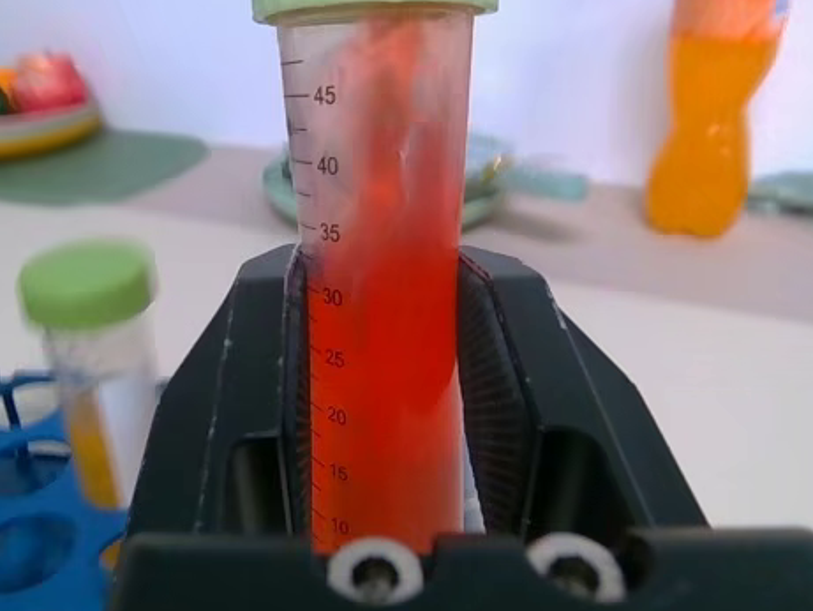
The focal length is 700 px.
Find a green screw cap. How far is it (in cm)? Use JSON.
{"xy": [90, 285], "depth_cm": 16.6}
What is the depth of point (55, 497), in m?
0.195
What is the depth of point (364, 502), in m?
0.111
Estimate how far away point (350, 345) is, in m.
0.102
